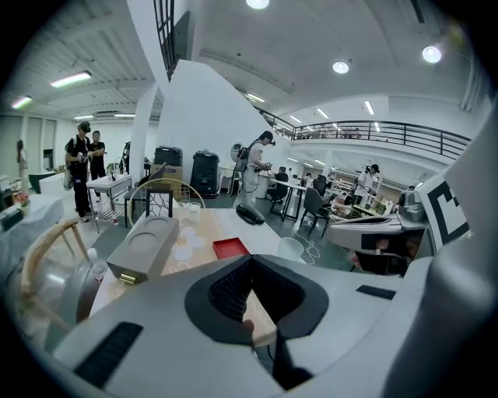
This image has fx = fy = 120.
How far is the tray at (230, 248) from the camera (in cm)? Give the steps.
Physical size ≈ 10.7 cm
Edge pixels: (214, 251), (244, 245)
Apparent size = √((244 − 214)² + (251 − 245)²) = 31 px
Depth = focal length × physical size / apparent size = 120 × 10.7 / 31 = 41.4 cm
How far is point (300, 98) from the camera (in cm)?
400.5
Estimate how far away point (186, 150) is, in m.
2.504
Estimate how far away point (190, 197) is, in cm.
241.4
